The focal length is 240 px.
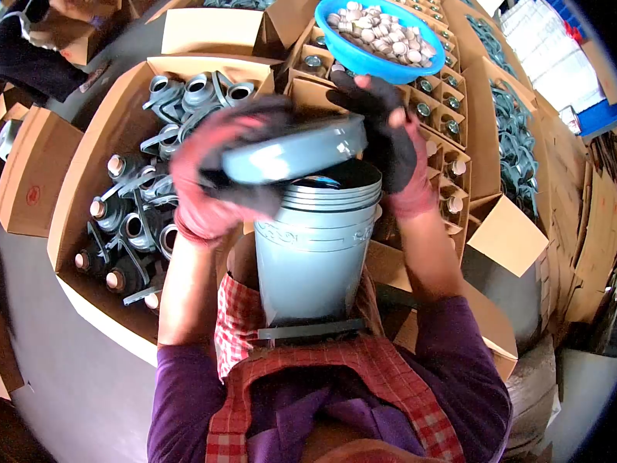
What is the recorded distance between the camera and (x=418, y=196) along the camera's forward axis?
0.25 metres

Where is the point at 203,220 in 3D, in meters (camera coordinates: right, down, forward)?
(-0.085, -0.009, 0.180)

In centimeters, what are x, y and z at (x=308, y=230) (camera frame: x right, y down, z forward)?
(0.0, -0.1, 19.8)

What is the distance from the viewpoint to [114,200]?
483 millimetres

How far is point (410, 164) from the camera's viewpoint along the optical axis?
0.21 m

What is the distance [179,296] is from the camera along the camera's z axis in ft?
0.75

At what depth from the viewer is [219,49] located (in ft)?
1.94

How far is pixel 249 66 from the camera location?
490 mm

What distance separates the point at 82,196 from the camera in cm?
41.7

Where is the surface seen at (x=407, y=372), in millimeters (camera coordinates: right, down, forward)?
(110, 148, 208)

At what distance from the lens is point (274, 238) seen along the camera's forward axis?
208mm

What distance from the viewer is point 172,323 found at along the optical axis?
0.23 metres
